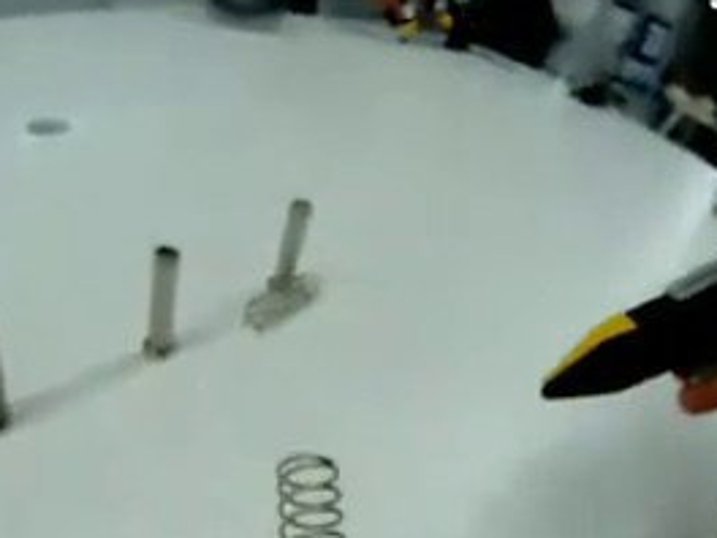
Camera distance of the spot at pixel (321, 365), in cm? 29.7
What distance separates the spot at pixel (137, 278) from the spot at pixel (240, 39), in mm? 741
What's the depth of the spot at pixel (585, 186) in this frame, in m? 0.736
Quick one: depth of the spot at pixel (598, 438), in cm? 30.9
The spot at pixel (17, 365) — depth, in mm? 235
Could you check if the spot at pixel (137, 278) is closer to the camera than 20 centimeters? no
